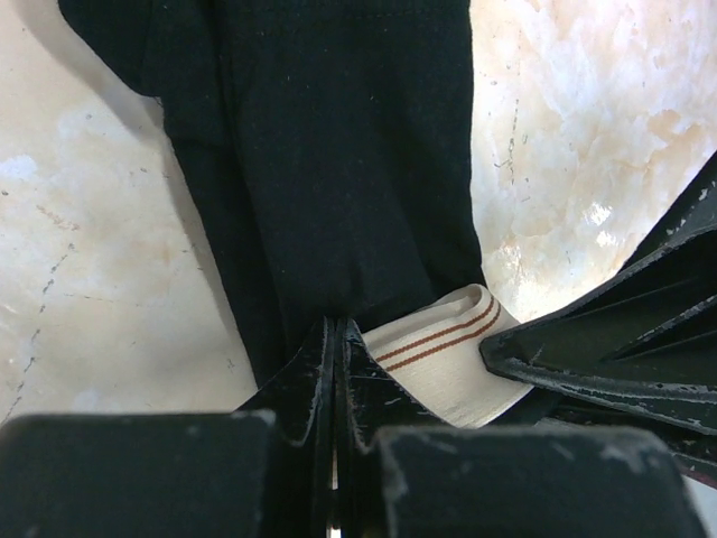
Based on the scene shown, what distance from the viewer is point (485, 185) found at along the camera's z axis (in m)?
0.187

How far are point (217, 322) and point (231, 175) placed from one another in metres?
0.042

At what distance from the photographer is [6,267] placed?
10.8 cm

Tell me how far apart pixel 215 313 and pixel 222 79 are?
0.064 m

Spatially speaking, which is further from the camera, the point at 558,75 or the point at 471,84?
the point at 558,75

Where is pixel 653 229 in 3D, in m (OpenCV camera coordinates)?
(0.154, -0.021, 0.258)

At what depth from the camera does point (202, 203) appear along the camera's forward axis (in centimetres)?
12.9

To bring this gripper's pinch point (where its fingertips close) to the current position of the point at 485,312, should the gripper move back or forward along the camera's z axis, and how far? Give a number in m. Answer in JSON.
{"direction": "forward", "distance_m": 0.019}

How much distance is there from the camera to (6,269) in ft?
0.354

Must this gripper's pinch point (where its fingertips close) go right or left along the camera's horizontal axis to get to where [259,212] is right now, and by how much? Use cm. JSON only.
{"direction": "left", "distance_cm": 2.0}

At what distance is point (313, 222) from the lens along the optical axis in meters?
0.139

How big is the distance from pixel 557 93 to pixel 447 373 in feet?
0.416

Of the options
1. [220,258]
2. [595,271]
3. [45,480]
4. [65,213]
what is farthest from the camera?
[595,271]

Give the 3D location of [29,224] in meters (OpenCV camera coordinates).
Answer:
(-0.077, -0.010, 0.109)

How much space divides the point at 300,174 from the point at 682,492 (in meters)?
0.117

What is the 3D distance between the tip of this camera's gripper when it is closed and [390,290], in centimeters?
2.2

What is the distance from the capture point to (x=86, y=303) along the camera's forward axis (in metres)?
0.118

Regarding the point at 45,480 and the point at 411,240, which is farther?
the point at 411,240

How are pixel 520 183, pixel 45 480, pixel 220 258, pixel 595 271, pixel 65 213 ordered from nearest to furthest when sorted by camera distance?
pixel 45 480 → pixel 65 213 → pixel 220 258 → pixel 520 183 → pixel 595 271

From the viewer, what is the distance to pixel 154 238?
0.125m

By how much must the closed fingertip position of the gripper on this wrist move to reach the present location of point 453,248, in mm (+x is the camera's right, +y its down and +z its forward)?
(40, -26, 20)

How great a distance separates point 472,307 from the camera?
167 mm

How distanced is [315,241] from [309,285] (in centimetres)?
1.3

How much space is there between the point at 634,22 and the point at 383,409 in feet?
0.750

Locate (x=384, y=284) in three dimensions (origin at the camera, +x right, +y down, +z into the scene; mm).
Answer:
(8, 5, 154)

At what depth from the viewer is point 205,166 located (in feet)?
0.419

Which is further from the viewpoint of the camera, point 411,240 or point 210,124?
point 411,240
